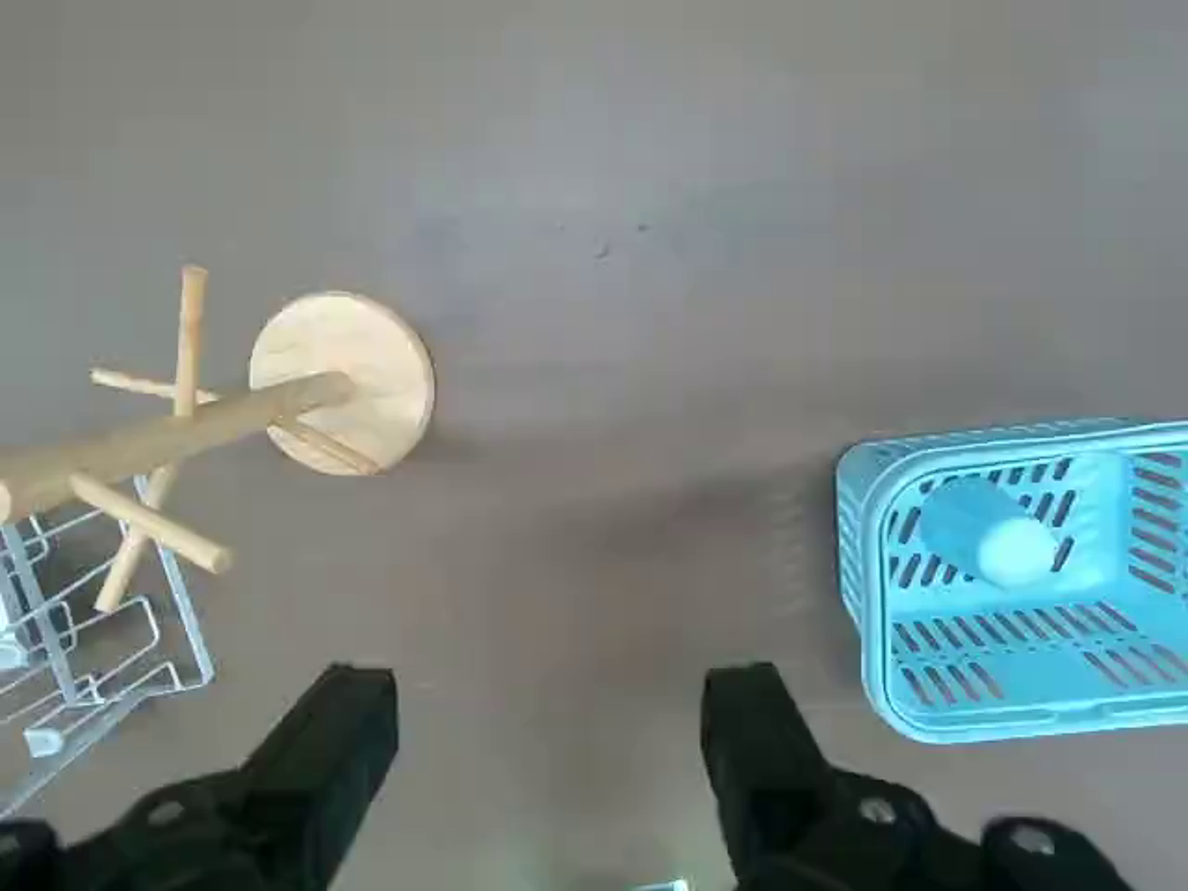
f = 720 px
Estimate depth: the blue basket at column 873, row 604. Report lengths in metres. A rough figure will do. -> ~0.47 m
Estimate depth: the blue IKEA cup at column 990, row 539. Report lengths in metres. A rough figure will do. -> ~0.52 m
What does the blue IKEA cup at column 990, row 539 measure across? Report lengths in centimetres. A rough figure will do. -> ~6 cm
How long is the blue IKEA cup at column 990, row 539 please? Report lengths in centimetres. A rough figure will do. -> ~11 cm
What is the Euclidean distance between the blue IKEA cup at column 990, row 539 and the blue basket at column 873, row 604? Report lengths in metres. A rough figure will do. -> ~0.12 m
